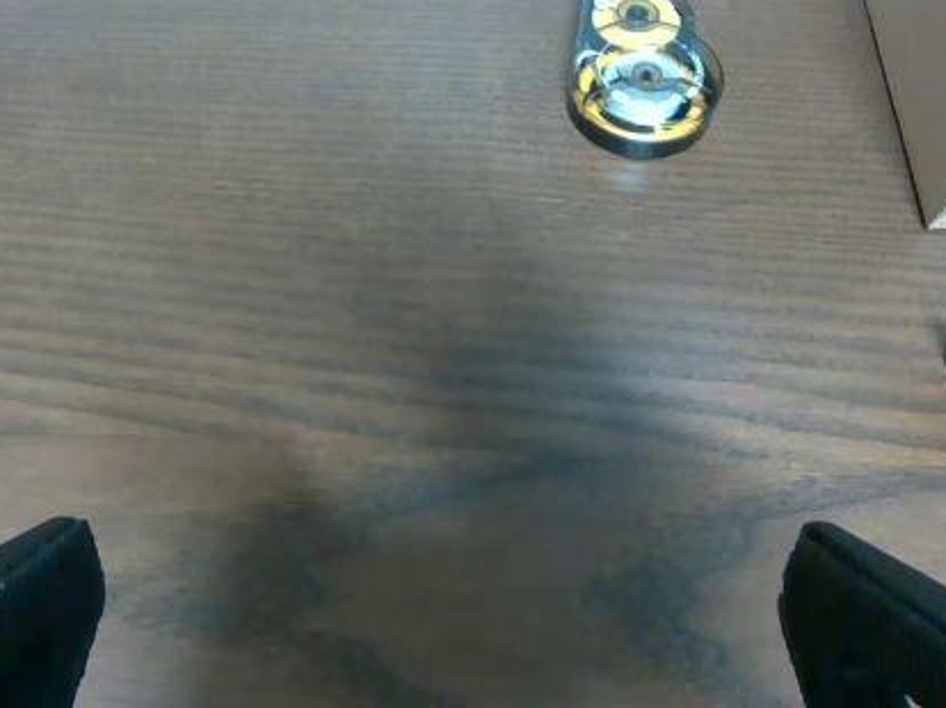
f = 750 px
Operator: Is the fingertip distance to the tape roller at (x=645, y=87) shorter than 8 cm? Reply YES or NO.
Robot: NO
